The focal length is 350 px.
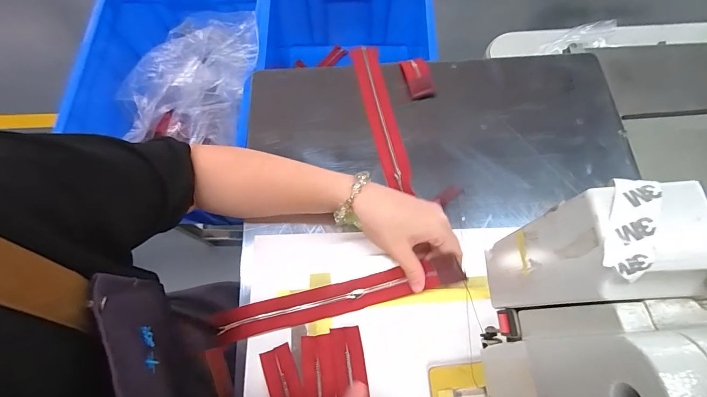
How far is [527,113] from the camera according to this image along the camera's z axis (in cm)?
43.4

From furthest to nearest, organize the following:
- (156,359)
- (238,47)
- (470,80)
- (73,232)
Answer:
1. (238,47)
2. (470,80)
3. (156,359)
4. (73,232)

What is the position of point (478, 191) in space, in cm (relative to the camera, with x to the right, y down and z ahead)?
(14.6, -0.8, 40.3)

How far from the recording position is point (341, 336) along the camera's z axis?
1.156ft

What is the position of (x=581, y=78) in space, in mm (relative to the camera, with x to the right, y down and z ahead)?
(290, -153, 440)

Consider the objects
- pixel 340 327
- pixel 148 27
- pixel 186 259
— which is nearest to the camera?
pixel 340 327

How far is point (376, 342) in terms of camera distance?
0.350 metres

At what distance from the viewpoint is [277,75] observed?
467 millimetres

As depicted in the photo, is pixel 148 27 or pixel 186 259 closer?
pixel 148 27

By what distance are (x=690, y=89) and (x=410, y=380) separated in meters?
0.520

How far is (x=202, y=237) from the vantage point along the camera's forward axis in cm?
113.9

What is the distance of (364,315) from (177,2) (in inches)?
33.38

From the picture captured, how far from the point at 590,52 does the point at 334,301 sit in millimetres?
477

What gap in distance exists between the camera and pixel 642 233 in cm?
12.9

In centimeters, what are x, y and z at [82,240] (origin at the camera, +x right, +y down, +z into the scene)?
(-18.0, 2.8, 23.1)

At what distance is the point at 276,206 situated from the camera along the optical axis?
0.368 metres

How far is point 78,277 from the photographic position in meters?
0.231

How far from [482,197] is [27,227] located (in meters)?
0.390

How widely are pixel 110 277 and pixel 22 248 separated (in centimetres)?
6.4

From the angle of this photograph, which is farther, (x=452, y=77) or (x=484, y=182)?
(x=452, y=77)

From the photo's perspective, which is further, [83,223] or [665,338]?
[83,223]

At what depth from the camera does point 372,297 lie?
0.362m

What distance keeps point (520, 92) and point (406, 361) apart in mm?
352
